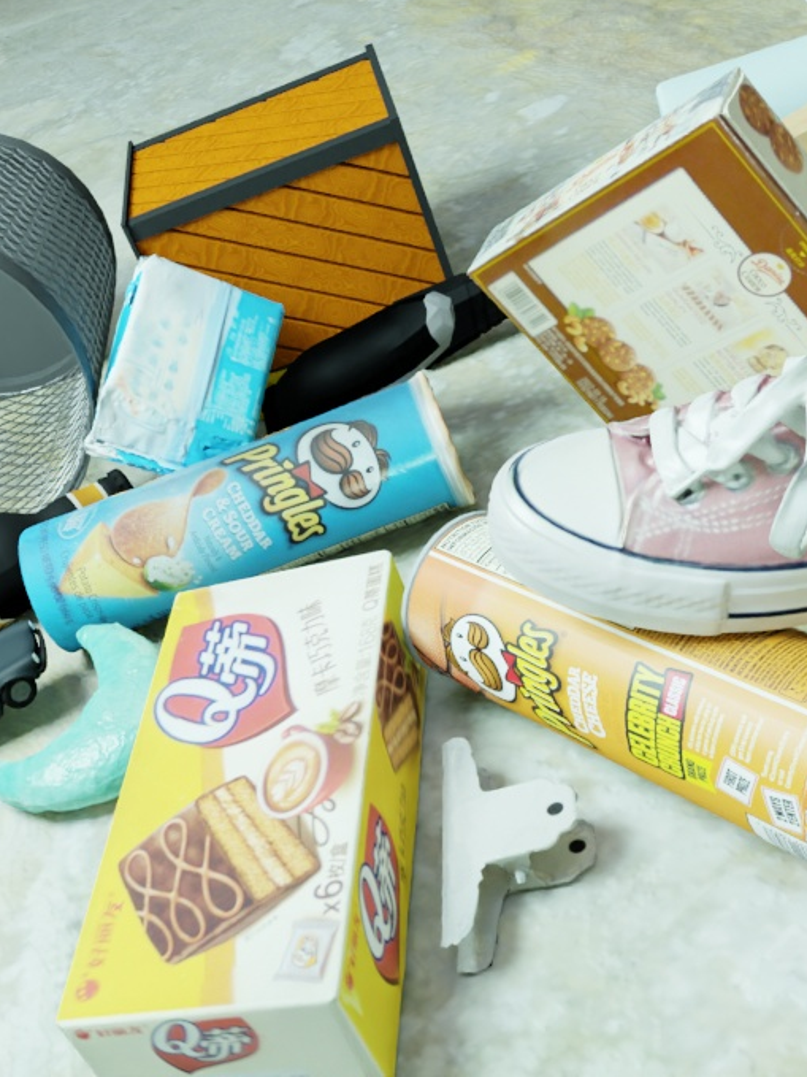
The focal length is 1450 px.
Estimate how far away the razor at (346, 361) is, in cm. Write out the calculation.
Edges: (263, 404), (455, 314)
True size across the view ≈ 11.5 cm
Size in pixels = √((455 - 263)² + (404 - 314)²) = 212 px
Distance from the camera = focal length · true size / size in pixels = 1450 · 11.5 / 212 = 78.7 cm
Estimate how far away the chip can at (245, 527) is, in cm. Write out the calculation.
Edges: (28, 599), (450, 434)
True size across the view ≈ 23.5 cm
Size in pixels = √((450 - 28)² + (599 - 434)²) = 453 px
Distance from the camera = focal length · true size / size in pixels = 1450 · 23.5 / 453 = 75.2 cm
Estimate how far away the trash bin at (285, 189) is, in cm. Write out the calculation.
Edges: (138, 256), (409, 142)
True size across the view ≈ 18.7 cm
Size in pixels = √((409 - 138)² + (256 - 142)²) = 294 px
Distance from the camera = focal length · true size / size in pixels = 1450 · 18.7 / 294 = 92.2 cm
